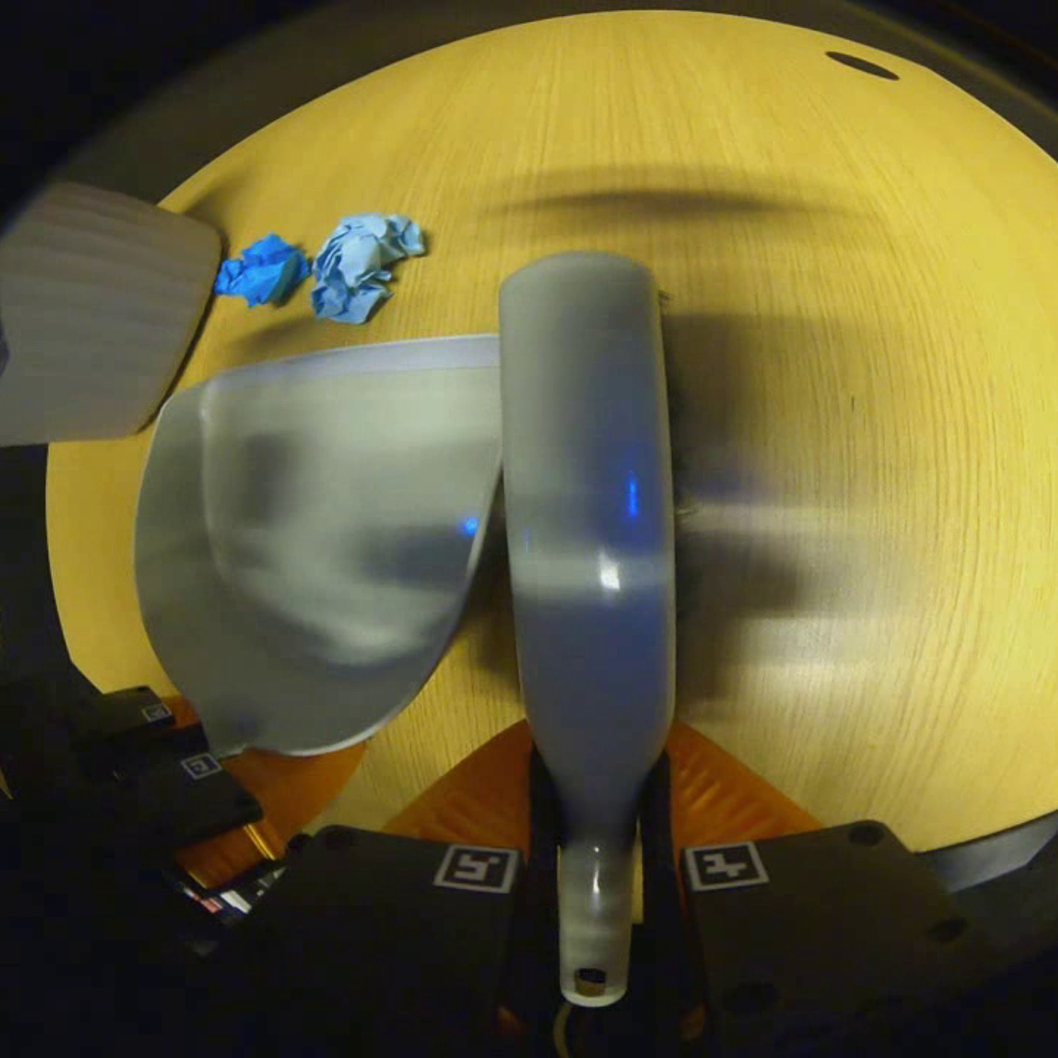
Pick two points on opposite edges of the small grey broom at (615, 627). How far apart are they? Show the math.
Physical size ~ 3.2 cm
Edges: (517, 633), (673, 625)
Size in the image = sqrt((673 - 517)**2 + (633 - 625)**2) = 156 px
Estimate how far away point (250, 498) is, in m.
0.194
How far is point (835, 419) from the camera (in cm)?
12.6
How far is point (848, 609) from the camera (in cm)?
13.9
